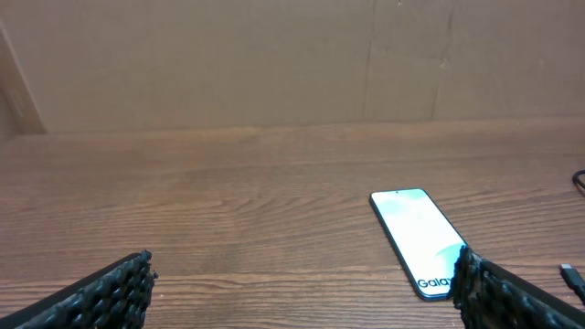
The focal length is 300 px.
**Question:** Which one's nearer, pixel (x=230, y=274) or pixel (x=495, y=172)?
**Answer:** Pixel (x=230, y=274).

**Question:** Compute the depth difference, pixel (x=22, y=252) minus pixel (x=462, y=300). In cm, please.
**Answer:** 24.2cm.

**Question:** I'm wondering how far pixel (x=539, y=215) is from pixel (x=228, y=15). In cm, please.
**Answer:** 55.2cm.

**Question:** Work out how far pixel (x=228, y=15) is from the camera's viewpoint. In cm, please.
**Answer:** 52.5cm.

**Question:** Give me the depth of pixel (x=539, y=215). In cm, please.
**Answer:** 35.4cm.

